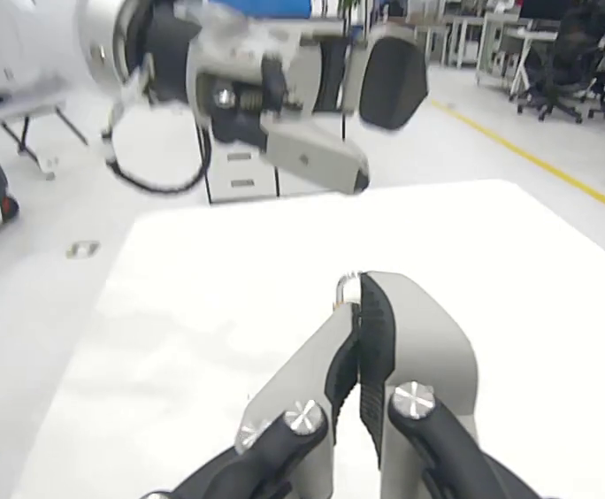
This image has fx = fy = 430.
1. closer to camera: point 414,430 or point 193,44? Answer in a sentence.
The nearer one is point 414,430.
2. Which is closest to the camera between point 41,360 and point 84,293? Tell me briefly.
point 41,360
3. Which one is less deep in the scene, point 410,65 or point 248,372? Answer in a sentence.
It's point 410,65.
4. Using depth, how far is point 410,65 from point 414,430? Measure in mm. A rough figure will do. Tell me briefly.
approx 241 mm
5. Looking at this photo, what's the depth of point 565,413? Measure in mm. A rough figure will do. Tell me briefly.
288 mm from the camera.
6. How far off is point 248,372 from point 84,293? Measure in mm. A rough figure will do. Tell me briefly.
1567 mm or so.
